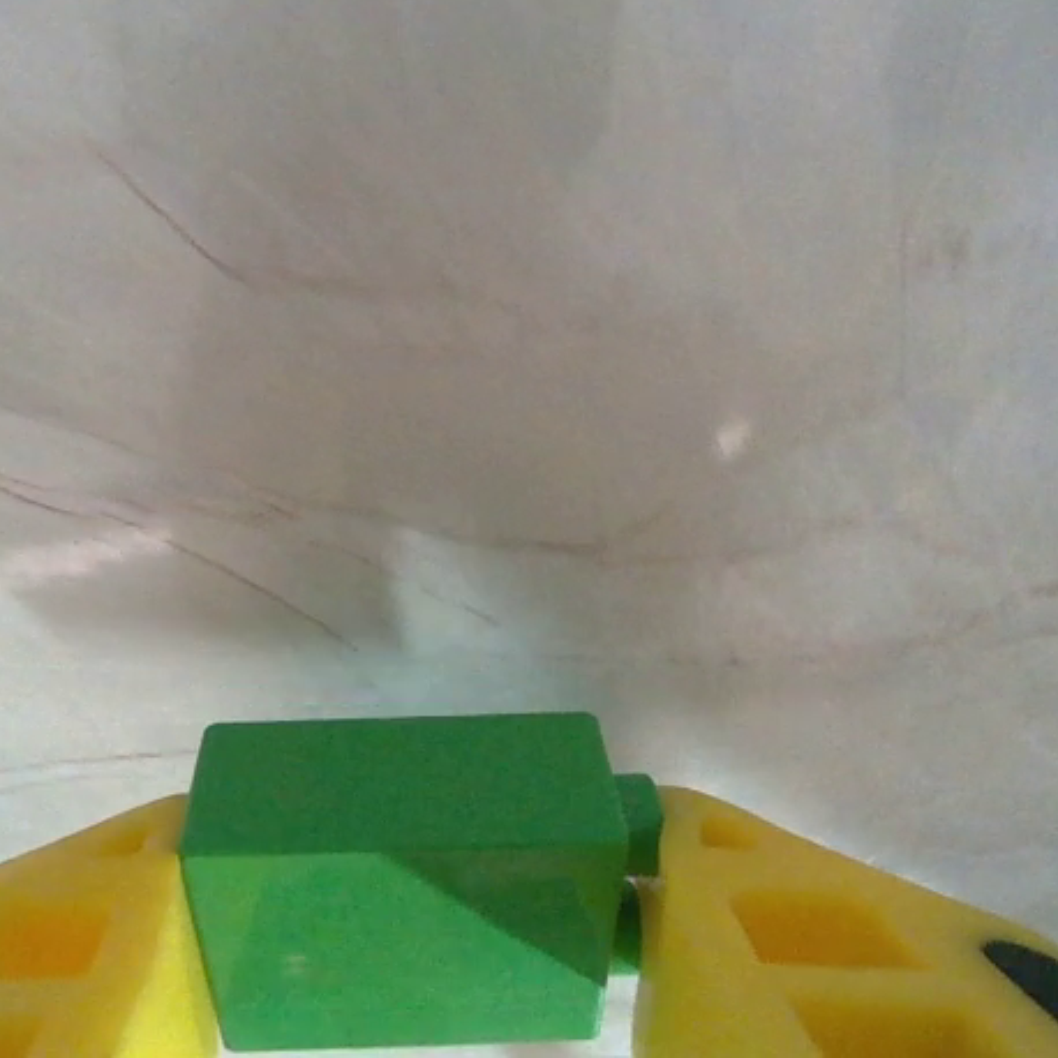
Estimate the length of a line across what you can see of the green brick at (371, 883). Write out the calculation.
True size ~ 3.7 cm
Endpoints: (189, 889), (623, 875)
Apparent size = sqrt((623 - 189)**2 + (889 - 875)**2) = 434 px
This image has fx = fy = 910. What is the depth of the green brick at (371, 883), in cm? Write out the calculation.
Depth = focal length * true size / apparent size = 910 * 3.7 / 434 = 7.8 cm
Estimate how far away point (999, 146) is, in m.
0.078
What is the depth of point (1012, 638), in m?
0.101
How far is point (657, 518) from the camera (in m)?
0.096
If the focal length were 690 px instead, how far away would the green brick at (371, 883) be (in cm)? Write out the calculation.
Depth = focal length * true size / apparent size = 690 * 3.7 / 434 = 5.9 cm
